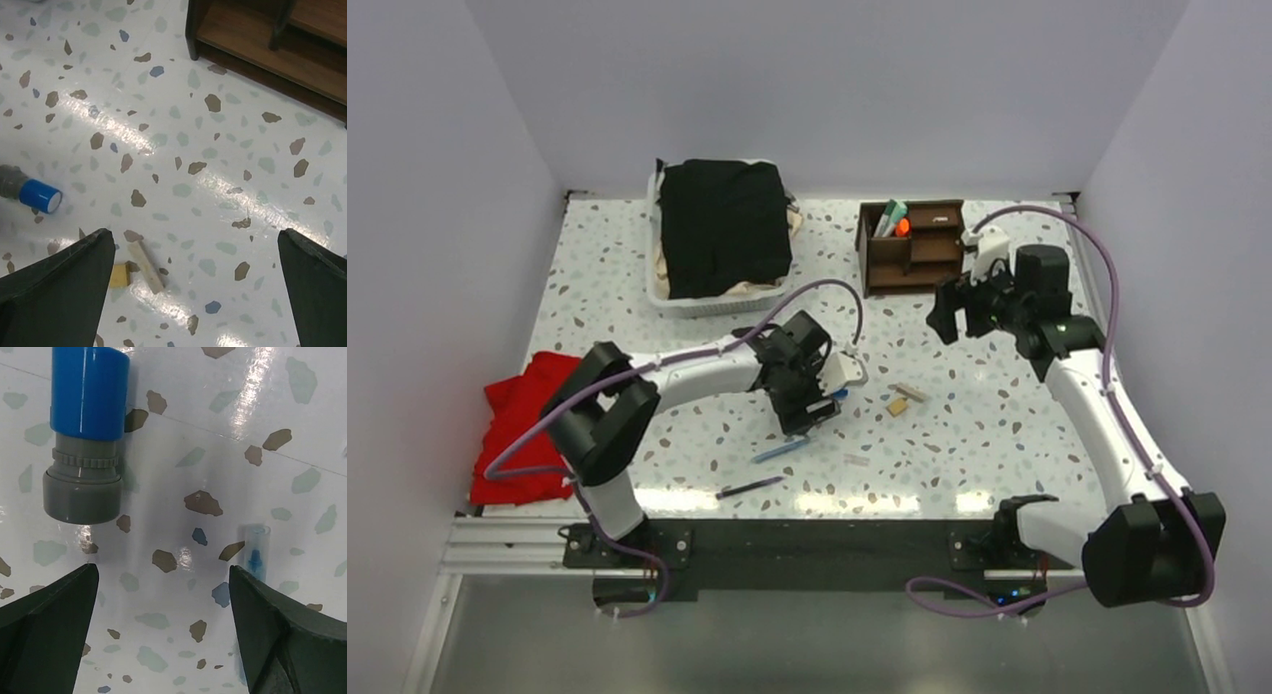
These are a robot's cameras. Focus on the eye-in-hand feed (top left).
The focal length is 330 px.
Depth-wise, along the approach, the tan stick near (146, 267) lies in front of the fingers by 2.7 inches.
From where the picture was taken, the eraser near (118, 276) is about 12.8 inches away.
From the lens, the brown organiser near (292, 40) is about 11.9 inches away.
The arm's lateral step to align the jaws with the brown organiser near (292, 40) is 3.5 inches right.
